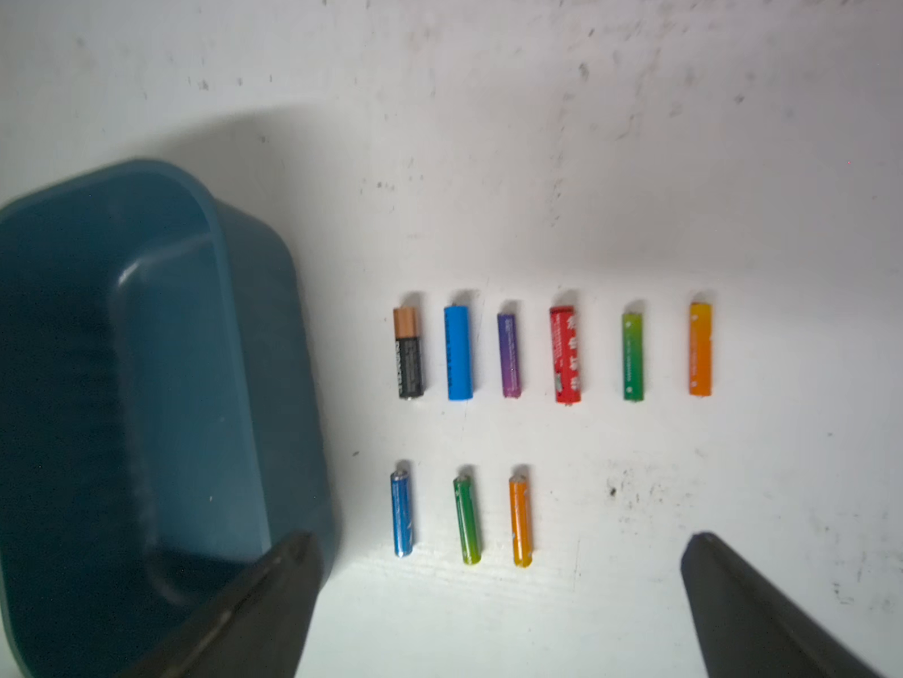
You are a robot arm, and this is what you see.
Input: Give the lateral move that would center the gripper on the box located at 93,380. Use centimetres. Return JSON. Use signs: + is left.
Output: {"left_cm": 24.8}
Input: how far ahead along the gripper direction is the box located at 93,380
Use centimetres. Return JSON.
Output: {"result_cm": 13.6}
